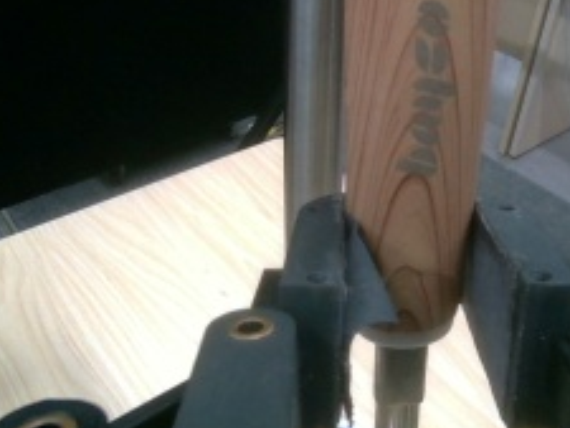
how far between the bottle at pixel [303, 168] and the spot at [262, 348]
No bottle in view
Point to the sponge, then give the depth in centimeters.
No sponge in view
